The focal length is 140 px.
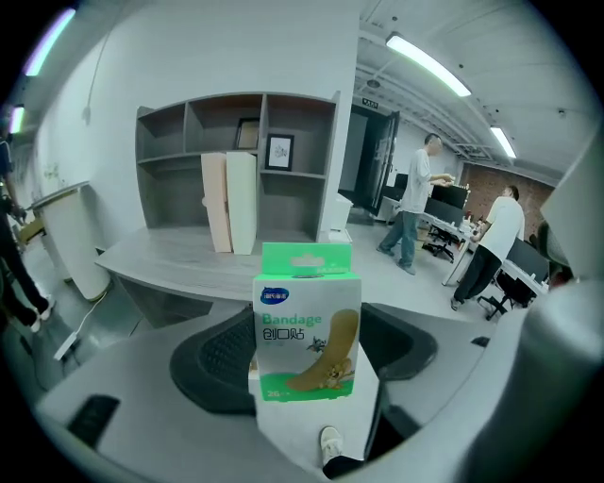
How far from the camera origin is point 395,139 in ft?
7.605

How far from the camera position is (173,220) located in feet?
2.063

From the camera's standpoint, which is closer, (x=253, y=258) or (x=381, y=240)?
(x=253, y=258)

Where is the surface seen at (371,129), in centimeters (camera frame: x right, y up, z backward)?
(174.8, 281.7, -292.9)

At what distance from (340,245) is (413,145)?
455.0 cm

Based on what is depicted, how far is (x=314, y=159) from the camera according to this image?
0.580 m

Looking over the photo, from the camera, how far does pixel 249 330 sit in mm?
72

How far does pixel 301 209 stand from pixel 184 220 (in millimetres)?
638

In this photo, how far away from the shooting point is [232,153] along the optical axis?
332 mm

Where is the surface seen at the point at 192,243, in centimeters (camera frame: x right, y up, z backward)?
(-43.8, -1.8, -48.8)

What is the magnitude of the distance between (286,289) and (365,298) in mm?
1472

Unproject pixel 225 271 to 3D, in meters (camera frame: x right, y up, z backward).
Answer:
(-0.233, -0.095, -0.391)

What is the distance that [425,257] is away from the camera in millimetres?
2302

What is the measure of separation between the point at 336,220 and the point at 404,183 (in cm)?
256.8

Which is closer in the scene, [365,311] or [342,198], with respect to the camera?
[365,311]

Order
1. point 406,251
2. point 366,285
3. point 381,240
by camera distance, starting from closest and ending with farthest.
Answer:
point 366,285 < point 406,251 < point 381,240

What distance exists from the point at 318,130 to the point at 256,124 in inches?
10.24

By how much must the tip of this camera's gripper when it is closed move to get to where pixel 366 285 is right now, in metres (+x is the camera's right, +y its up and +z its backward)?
(0.694, -0.456, -1.355)

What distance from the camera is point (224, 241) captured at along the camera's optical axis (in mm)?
451

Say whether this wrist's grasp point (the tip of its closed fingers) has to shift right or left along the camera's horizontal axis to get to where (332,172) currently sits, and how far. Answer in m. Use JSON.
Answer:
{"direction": "right", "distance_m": 0.128}

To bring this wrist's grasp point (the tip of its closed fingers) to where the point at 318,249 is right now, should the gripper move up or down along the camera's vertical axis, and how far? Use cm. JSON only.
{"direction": "up", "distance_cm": 4.6}

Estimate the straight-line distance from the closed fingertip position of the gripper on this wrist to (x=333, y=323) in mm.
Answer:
33

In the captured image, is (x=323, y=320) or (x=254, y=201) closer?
(x=323, y=320)

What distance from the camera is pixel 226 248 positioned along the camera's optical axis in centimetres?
46.4

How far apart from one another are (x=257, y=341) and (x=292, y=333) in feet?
0.075

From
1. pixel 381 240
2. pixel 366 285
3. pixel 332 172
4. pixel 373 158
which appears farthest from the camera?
pixel 373 158

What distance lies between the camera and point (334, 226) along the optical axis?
1206mm
